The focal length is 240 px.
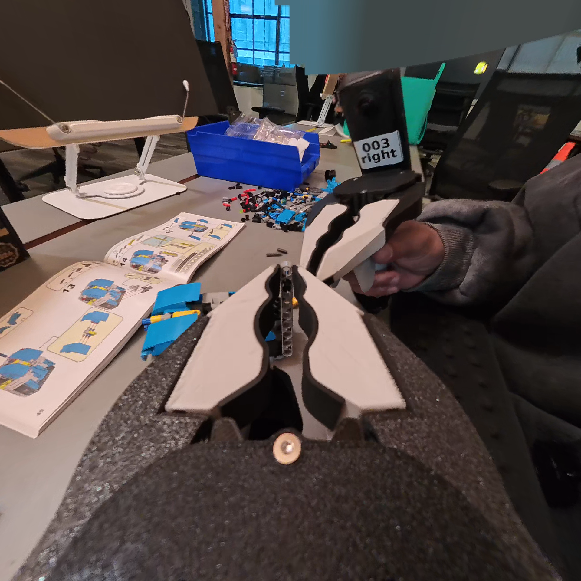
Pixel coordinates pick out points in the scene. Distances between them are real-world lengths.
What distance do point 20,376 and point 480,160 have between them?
64.22 inches

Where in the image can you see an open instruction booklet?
[94,314]

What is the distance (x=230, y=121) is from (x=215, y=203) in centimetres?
47.8

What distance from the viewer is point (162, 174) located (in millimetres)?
622

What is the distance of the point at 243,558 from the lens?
38 mm

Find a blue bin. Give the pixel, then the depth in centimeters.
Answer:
(251, 157), 56.4 centimeters

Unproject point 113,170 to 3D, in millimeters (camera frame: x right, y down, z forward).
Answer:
(-1786, -1207, 2457)

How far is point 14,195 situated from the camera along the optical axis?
4.891 ft

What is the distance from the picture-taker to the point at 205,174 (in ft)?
2.078

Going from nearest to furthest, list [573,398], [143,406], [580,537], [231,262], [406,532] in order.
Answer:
[406,532] → [143,406] → [580,537] → [573,398] → [231,262]

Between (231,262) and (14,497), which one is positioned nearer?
(14,497)

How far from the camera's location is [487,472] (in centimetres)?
5.2

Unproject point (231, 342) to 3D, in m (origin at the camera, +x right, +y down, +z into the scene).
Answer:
(-0.020, 0.018, 0.082)

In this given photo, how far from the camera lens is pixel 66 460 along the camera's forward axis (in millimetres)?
168

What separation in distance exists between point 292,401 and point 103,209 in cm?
48.5

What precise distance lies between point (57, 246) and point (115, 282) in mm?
169

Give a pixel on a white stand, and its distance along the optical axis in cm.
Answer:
(116, 185), 52.1 cm

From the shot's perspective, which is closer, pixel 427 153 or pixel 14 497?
pixel 14 497

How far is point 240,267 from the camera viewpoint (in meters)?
0.349

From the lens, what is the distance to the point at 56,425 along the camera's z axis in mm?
183
